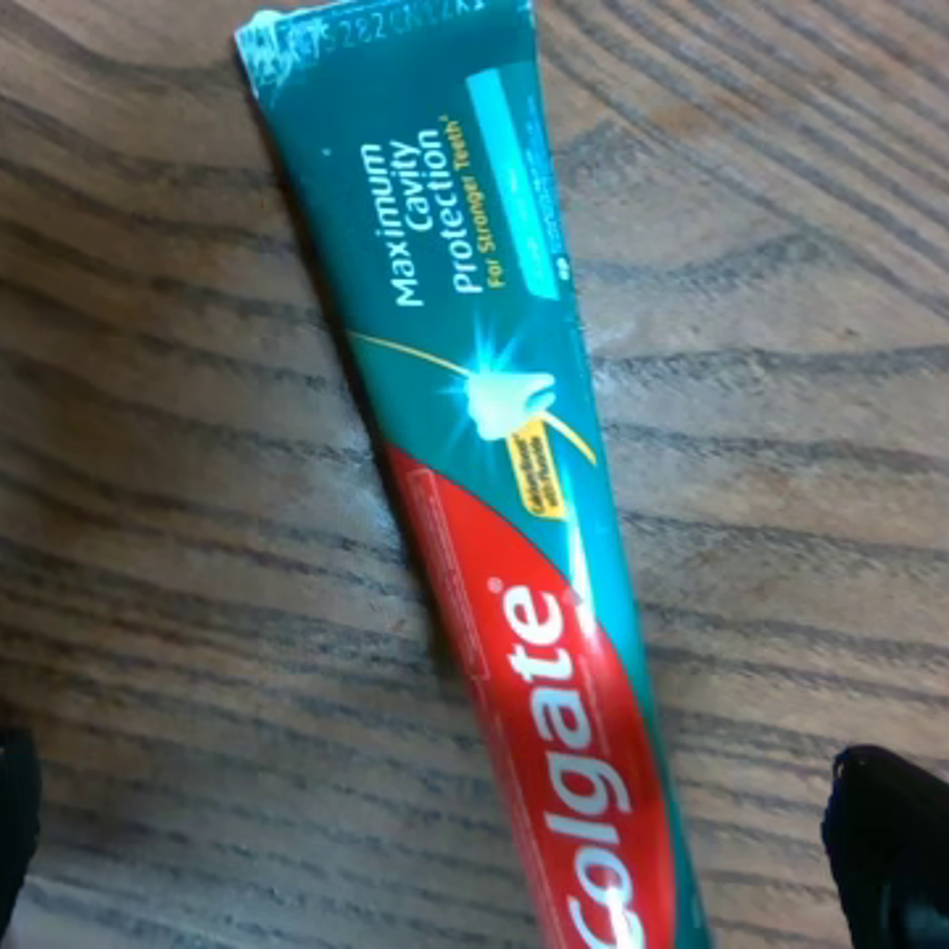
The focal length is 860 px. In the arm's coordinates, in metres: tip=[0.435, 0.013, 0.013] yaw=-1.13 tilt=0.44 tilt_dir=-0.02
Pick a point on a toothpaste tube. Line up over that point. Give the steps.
Toothpaste tube: at (394, 80)
Going straight down, the gripper lands at: (392, 718)
Offset right in the picture ≈ -0.003 m
Offset up in the picture ≈ 0.079 m
Picture right, in the arm's axes = (cos(yaw), sin(yaw)) = (cos(-1.13), sin(-1.13)) = (0.427, -0.904)
Picture up, in the arm's axes = (-sin(yaw), cos(yaw)) = (0.904, 0.427)
Move = offset right · picture right + offset up · picture up = -0.003 · (0.427, -0.904) + 0.079 · (0.904, 0.427) = (0.070, 0.036) m
Target = tip + move = (0.435, 0.013) + (0.070, 0.036) = (0.505, 0.049) m
Length of the move = √(0.070² + 0.036²) = 0.079 m
Lined up before the move (within 0.02 m)? 0.079 ≥ 0.02, so no
